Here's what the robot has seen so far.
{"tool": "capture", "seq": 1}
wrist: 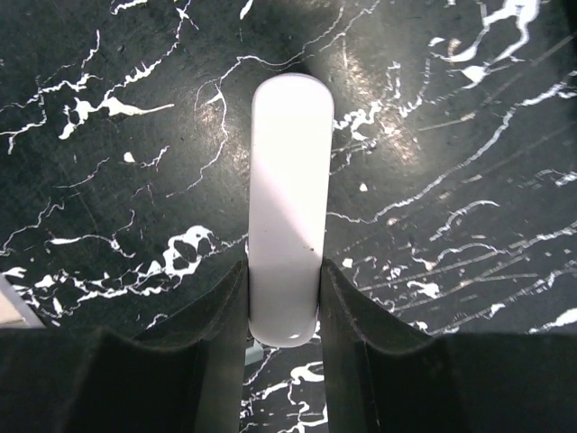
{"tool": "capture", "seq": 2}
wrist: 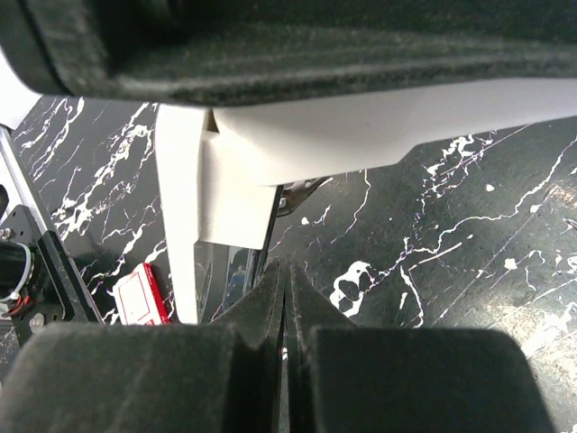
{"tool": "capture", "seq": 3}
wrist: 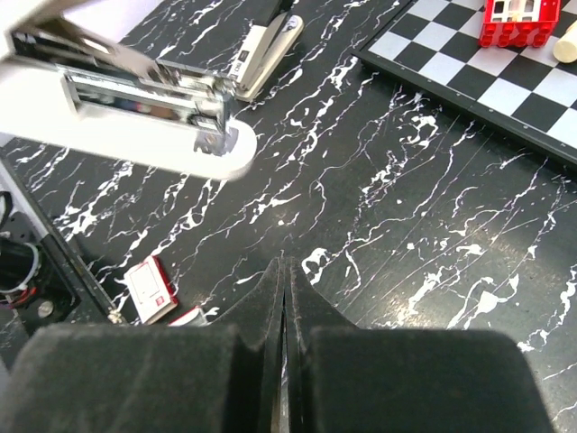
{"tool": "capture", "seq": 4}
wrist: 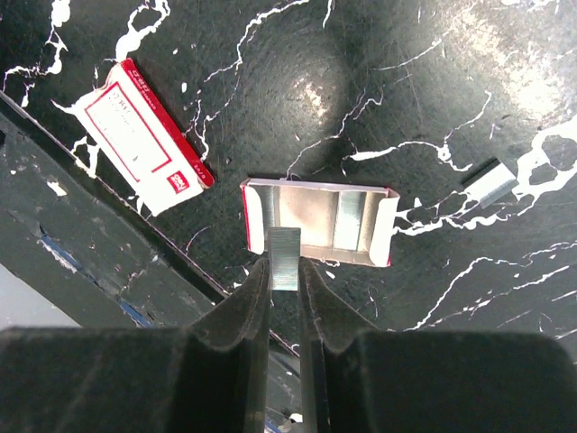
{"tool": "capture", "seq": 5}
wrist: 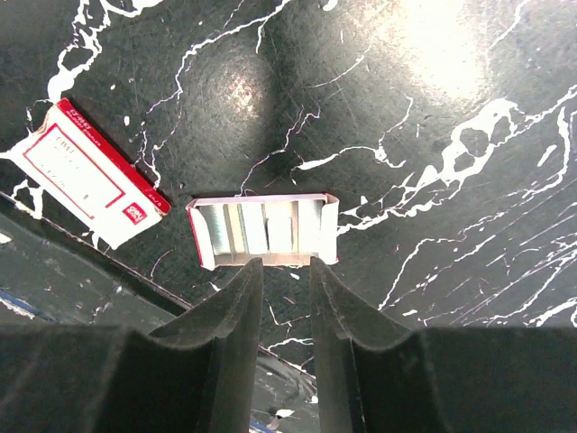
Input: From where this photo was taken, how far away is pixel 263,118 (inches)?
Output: ~6.4 in
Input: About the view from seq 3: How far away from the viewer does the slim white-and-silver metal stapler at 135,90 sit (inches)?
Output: ~4.3 in
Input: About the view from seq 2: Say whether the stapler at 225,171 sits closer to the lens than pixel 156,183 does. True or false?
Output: True
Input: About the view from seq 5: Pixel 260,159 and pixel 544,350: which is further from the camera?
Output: Pixel 260,159
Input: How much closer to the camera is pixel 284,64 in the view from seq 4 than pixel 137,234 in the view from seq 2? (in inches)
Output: 7.7 in
